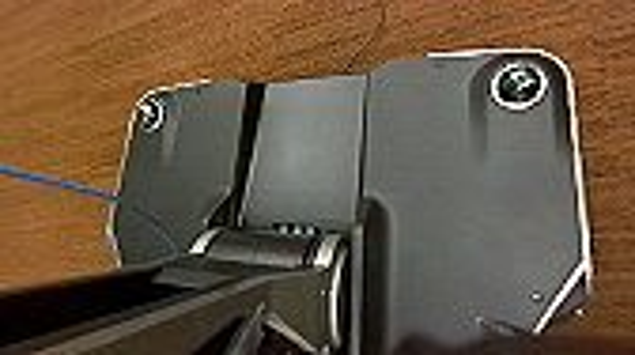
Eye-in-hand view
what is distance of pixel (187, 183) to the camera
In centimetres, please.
52.1 centimetres
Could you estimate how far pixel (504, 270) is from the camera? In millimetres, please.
369 millimetres
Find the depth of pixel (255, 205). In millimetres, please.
498 millimetres
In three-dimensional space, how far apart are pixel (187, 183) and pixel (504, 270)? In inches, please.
17.3 inches
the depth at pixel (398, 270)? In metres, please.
0.391 metres
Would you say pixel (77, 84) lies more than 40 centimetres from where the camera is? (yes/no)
yes
